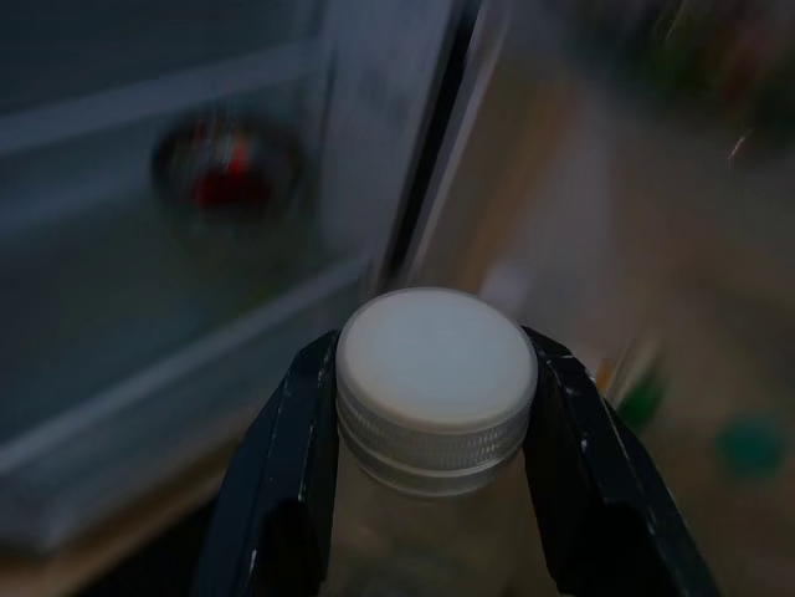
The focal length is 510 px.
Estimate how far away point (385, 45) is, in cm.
42.9
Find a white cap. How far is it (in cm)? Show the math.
Location: (437, 372)
Edges: (338, 391), (533, 391)
Apparent size = 533 − 338 = 195 px
Physical size ≈ 3.2 cm
Depth = focal length × physical size / apparent size = 510 × 3.2 / 195 = 8.4 cm
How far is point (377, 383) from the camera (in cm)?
8.5
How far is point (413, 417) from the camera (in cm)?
8.1
